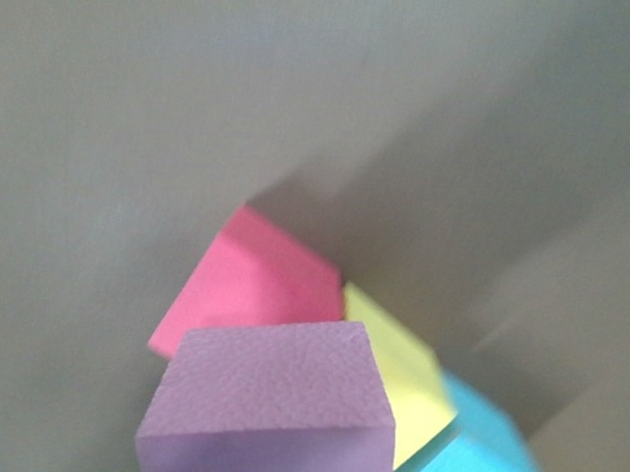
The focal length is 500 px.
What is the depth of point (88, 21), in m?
0.222
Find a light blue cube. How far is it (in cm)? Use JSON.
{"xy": [478, 467], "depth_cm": 22.0}
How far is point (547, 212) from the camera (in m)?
0.243
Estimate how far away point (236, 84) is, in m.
0.229
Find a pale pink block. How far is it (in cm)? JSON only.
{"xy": [265, 435], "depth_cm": 11.2}
